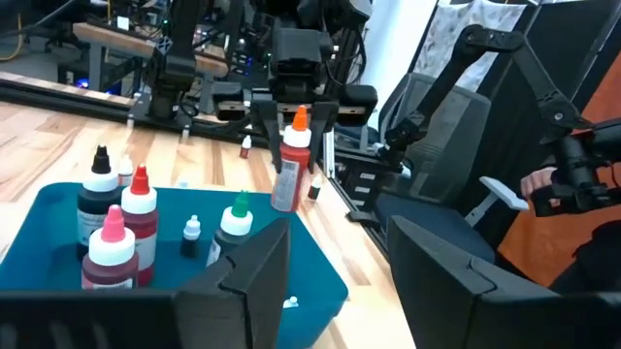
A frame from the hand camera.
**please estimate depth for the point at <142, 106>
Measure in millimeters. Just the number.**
720

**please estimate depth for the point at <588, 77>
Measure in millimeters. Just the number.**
1928

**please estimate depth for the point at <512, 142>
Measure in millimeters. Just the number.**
2056

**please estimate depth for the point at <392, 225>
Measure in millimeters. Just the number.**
100

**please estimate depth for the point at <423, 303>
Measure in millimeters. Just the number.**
78

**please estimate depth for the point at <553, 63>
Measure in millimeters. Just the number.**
2157

